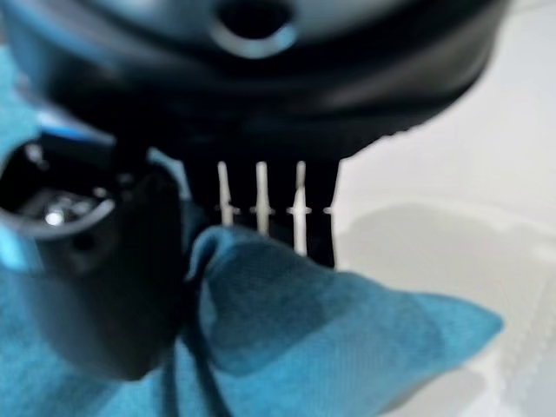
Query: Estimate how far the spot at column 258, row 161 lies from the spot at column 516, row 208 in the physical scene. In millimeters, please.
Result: 175 mm
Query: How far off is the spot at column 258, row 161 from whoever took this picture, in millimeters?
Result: 77 mm
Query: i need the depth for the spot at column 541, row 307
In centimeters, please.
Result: 12.7 cm
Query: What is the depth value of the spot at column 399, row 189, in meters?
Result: 0.223 m
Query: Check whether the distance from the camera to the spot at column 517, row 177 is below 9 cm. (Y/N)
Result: N
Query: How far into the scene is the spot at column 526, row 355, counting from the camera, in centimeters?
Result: 12.0 cm
